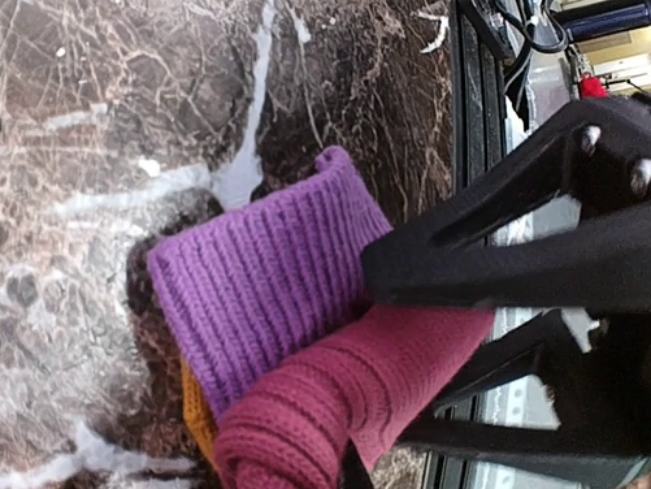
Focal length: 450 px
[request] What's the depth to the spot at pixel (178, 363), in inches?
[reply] It's about 3.4 inches away.
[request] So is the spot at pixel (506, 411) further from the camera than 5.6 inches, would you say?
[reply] yes
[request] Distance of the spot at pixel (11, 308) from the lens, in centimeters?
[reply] 6.2 centimeters from the camera.
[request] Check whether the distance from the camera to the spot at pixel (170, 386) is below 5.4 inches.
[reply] yes
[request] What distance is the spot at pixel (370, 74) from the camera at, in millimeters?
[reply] About 152 millimeters.
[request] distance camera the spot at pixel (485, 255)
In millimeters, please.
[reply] About 89 millimeters.
